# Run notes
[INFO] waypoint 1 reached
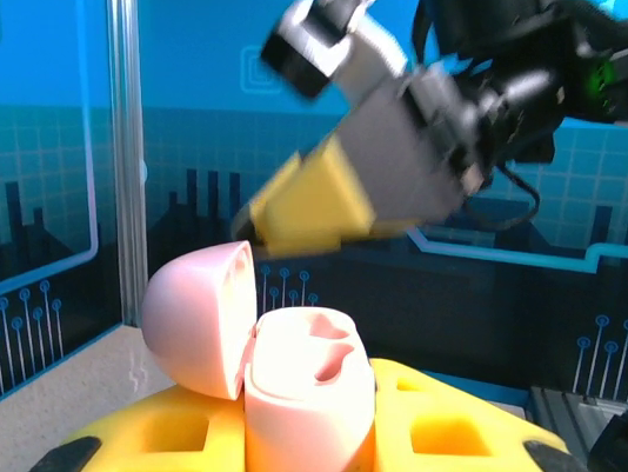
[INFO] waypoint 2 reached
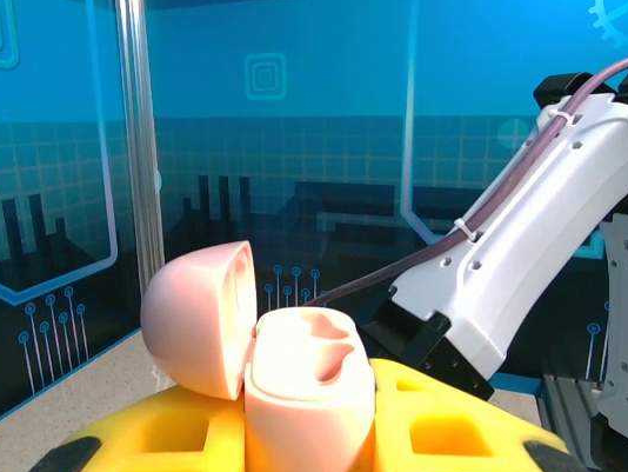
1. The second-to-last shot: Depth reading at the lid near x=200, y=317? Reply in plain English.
I'd estimate 6.9 cm.
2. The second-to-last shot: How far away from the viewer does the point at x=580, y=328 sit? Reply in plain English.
Depth: 69.3 cm.
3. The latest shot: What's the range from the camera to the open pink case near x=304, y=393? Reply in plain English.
The camera is 6.4 cm from the open pink case near x=304, y=393.
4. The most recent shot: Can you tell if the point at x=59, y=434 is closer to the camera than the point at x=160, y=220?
yes
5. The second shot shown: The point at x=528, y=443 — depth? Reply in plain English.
About 6.2 cm.
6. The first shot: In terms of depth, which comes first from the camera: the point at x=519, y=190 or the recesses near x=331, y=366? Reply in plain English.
Looks like the recesses near x=331, y=366.
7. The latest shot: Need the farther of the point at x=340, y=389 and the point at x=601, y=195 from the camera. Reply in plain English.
It's the point at x=601, y=195.
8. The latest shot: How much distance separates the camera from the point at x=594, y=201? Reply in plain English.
The depth is 26.8 cm.
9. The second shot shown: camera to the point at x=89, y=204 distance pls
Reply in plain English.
78.0 cm.
